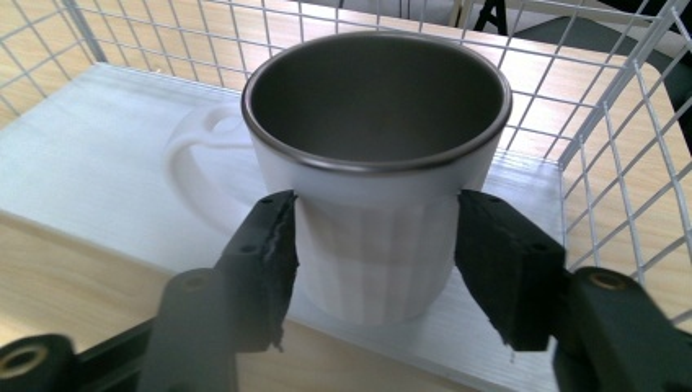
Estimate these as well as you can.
Input: Along the viewing direction, how far away is the spot at pixel <230, 118> in meters? Return JSON.
Output: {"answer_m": 0.266}
Input: What distance separates the spot at pixel <532, 173> from the camera in meters? Return JSON.
Output: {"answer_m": 0.232}
Input: What's the range from the camera to the spot at pixel <199, 136> in meters? Return JSON.
Output: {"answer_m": 0.252}
Input: So how far away from us is the spot at pixel <118, 281> in this picture in meters? Return JSON.
Output: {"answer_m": 0.202}
Input: Estimate depth: the spot at pixel <607, 244>. (in meters) Return JSON.
Output: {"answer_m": 0.214}
